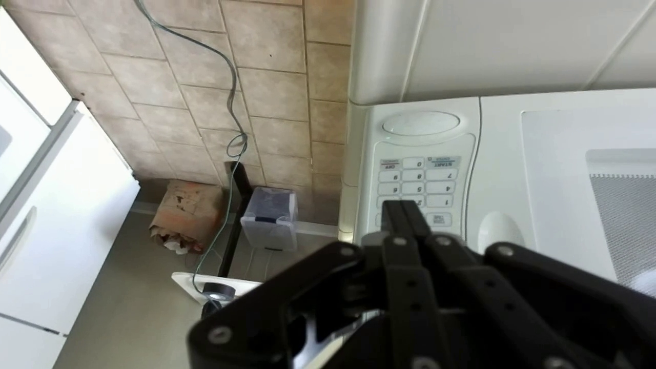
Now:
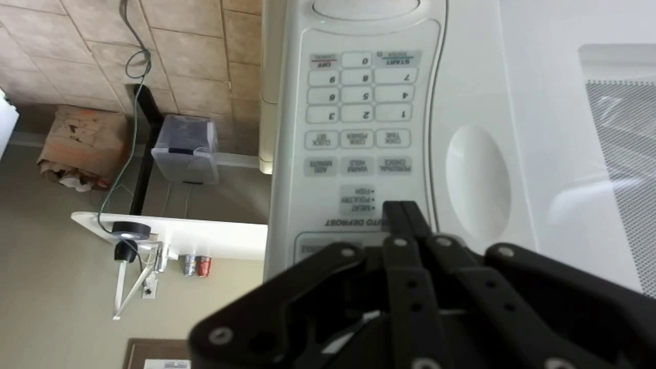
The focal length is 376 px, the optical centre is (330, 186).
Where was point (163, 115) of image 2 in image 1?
[253, 187]
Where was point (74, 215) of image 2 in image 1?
[173, 275]
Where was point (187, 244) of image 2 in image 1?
hidden
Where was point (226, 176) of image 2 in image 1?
[303, 244]
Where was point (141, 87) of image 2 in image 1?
[237, 164]
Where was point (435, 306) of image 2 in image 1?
on the gripper
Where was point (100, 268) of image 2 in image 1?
[188, 326]
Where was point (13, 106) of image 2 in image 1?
[137, 181]
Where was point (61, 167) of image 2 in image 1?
[167, 232]
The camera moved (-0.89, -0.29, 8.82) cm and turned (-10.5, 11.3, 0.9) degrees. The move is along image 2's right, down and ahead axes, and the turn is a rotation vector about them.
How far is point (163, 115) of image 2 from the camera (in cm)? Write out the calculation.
In image 1: (253, 187)
Lens distortion: small
Corrected for the turn = (253, 187) rotated by (10.5, -11.3, -0.9) degrees = (169, 117)
Shift in x = 169 − 163 = 6 px, too small to triangulate
Estimated depth ≈ 219.0 cm
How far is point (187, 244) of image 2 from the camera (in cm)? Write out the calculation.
In image 1: hidden, so can't triangulate
Estimated depth ≈ 205.3 cm
